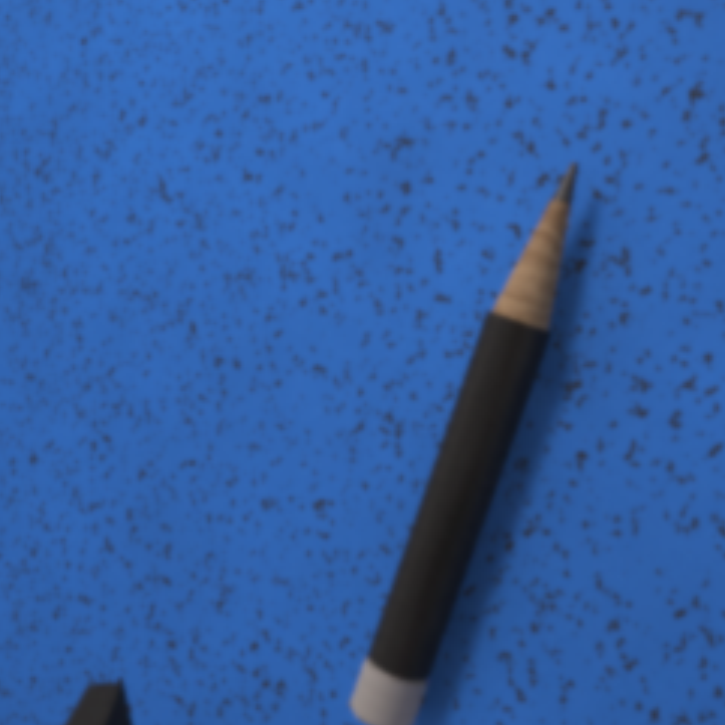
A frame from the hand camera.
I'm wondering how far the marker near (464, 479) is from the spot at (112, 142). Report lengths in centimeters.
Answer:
18.2 centimeters
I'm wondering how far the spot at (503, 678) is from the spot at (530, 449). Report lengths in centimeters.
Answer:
5.0 centimeters
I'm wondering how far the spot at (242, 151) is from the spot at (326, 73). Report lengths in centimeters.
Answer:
3.5 centimeters
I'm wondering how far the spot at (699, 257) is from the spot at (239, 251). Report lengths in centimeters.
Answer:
13.3 centimeters
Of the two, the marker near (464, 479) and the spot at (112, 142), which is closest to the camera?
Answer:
the marker near (464, 479)
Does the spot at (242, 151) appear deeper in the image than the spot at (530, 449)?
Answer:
yes
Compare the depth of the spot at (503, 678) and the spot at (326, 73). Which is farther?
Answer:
the spot at (326, 73)
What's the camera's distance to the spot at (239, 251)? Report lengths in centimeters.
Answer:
26.4 centimeters
